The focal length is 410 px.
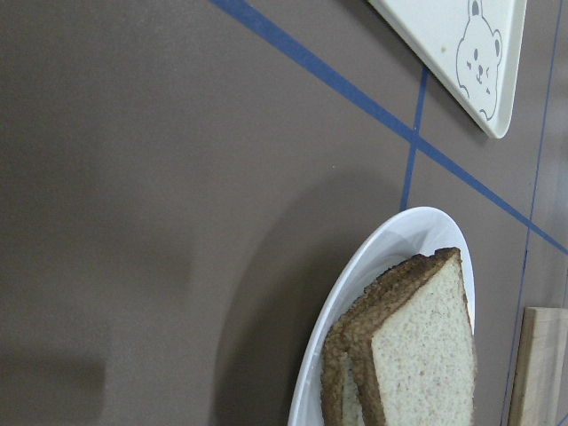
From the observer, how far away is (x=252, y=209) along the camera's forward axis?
0.626ft

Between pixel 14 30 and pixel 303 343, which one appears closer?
pixel 14 30

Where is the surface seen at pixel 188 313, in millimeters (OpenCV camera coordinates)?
(-39, 40, 170)

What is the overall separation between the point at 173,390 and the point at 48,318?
0.062 meters

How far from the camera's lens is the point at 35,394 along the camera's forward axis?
5.11 inches

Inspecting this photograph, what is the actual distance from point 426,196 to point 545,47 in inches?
15.53

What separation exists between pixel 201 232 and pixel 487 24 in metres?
0.365

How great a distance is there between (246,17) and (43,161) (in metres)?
0.104

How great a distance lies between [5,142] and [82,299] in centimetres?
5.5

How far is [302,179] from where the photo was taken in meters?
0.214

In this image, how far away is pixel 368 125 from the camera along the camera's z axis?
0.839 feet

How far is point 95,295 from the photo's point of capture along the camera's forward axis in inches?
5.56

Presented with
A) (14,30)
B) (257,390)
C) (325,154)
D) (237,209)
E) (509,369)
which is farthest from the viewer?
(509,369)

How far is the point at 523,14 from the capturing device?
0.442 m

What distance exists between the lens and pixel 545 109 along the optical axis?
58.6cm

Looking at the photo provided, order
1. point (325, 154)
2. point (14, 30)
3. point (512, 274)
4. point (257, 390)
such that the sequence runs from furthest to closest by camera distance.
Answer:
1. point (512, 274)
2. point (325, 154)
3. point (257, 390)
4. point (14, 30)

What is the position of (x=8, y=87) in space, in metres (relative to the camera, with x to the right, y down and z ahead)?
(-0.079, -0.037, 0.117)

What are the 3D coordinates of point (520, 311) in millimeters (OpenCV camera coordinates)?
(337, 138, 587)

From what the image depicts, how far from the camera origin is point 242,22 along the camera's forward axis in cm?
17.7

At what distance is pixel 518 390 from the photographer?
598 mm

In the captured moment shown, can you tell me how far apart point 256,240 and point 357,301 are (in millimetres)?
76

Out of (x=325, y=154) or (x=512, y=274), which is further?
(x=512, y=274)

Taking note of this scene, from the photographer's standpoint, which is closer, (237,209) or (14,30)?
(14,30)
